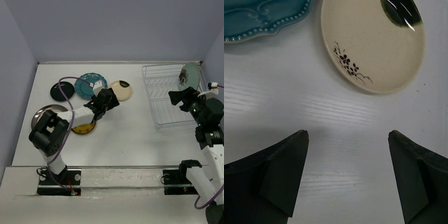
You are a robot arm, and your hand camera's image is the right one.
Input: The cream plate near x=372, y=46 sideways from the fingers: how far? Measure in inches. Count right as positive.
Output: 1.1
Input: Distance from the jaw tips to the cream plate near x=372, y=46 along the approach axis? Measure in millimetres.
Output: 134
